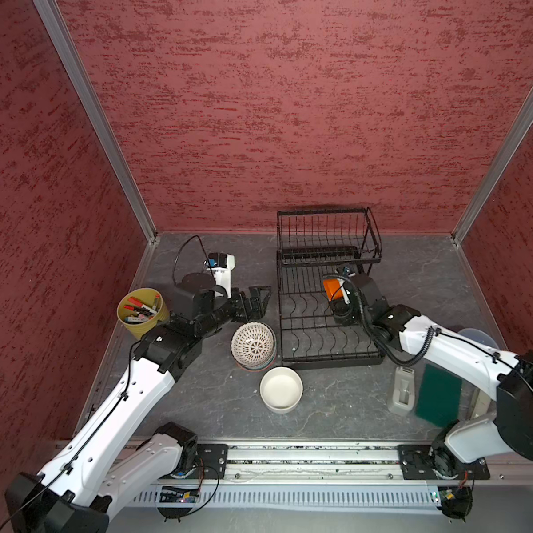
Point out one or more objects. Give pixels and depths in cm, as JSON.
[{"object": "green sponge pad", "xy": [439, 398], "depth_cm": 85.2}]
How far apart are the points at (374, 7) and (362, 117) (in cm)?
24.8
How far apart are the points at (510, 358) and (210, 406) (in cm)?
68.6
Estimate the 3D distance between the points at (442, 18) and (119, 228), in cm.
106.5
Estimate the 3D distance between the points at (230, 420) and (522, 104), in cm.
116.4
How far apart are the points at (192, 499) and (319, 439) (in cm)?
31.5
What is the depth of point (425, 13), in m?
0.731
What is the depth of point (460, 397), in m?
0.852
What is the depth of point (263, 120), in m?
0.919
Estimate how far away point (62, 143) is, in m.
0.790
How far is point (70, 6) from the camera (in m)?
0.733
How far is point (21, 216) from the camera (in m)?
0.669
